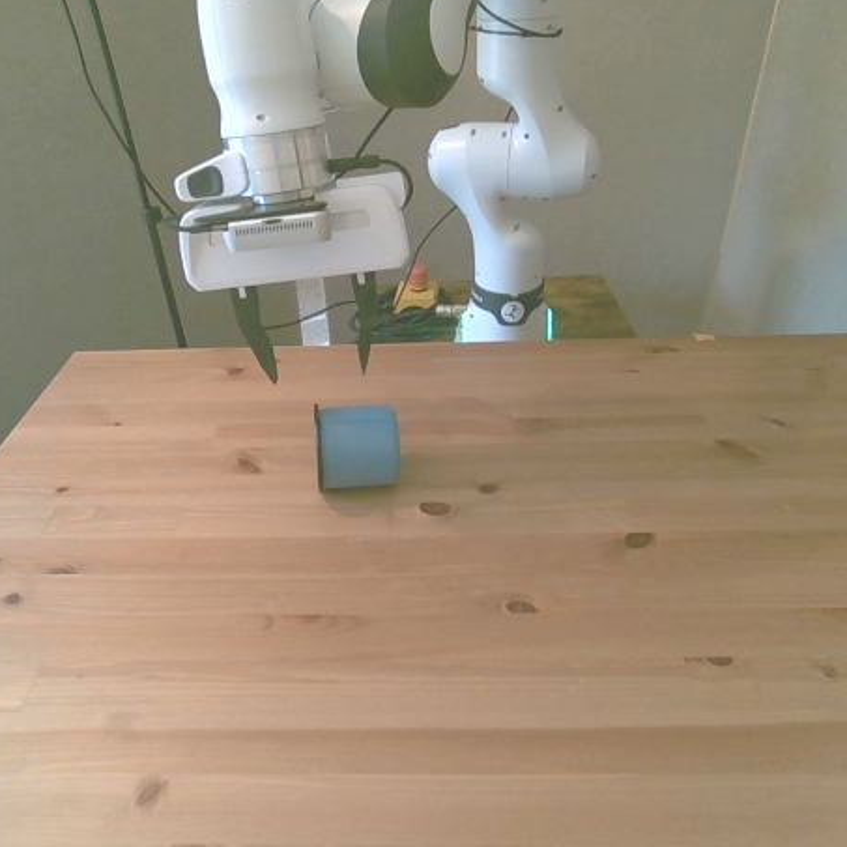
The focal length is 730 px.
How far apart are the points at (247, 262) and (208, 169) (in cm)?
8.4
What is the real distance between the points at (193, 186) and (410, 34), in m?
0.209
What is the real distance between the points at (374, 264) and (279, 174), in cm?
11.0
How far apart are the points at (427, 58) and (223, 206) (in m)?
0.201
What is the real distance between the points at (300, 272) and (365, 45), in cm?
18.8
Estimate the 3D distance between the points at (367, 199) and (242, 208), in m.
0.105
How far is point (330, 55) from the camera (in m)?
0.589
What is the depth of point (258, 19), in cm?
53.3
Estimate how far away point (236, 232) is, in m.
0.626
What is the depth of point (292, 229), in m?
0.622
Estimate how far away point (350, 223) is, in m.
0.618
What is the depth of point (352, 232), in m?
0.619
